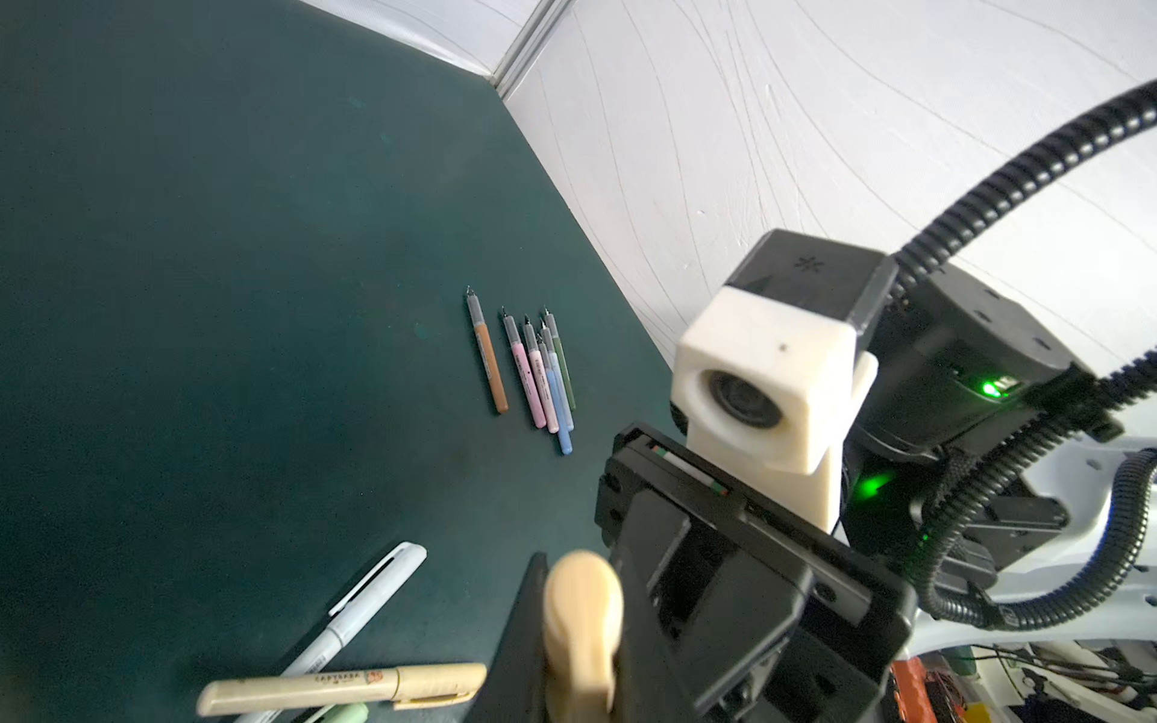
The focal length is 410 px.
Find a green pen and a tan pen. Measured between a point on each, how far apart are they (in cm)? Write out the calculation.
Green pen: pixel (552, 327), depth ≈ 45.6 cm
Tan pen: pixel (419, 686), depth ≈ 21.1 cm
Difference across the image ≈ 19.5 cm
Depth difference = 45.6 − 21.1 = 24.5 cm
Straight-line distance = √(difference across the image² + depth difference²) = √(19.5² + 24.5²) = 31.3 cm
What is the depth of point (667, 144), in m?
0.622
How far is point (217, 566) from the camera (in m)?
0.191
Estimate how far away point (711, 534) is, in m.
0.128
